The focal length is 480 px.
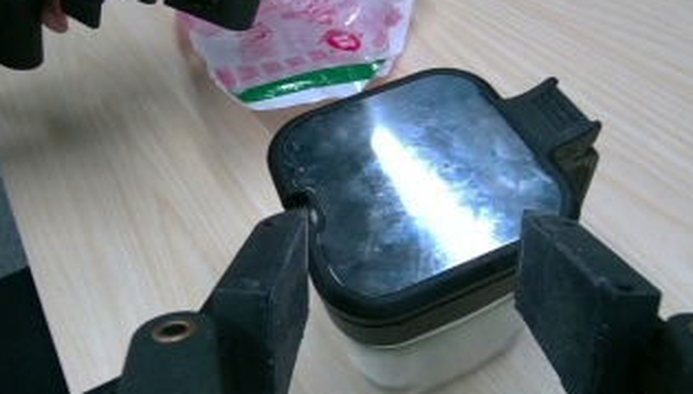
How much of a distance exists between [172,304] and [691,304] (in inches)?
8.68

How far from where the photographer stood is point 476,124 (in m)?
0.14

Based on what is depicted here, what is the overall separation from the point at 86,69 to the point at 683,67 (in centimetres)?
37.3

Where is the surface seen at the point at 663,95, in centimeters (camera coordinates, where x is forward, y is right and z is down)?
(25.1, 17.2, -5.5)

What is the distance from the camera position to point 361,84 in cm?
25.3

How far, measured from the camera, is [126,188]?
0.26 metres

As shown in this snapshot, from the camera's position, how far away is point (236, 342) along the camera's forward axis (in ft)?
0.23

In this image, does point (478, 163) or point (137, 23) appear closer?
point (478, 163)

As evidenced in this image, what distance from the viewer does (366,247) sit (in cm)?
12.2

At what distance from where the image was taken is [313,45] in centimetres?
27.6

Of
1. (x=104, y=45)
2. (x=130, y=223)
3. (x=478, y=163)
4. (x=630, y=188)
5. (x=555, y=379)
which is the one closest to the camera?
(x=478, y=163)

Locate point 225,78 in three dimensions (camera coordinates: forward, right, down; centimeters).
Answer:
(25.4, -6.2, -6.1)

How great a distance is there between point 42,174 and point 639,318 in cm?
30.3

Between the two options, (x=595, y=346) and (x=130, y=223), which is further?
(x=130, y=223)

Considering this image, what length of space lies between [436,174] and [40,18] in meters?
0.25

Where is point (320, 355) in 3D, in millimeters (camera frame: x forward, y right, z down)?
(192, -10, 64)

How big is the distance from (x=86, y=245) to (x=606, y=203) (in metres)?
0.25

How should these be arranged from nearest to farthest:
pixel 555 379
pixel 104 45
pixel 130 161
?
pixel 555 379 < pixel 130 161 < pixel 104 45

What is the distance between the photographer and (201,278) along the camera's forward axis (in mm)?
224

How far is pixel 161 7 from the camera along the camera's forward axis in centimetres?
36.8

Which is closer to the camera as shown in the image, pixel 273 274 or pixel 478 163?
pixel 273 274

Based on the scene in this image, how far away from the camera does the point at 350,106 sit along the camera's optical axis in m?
0.15

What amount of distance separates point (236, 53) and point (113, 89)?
0.320 feet
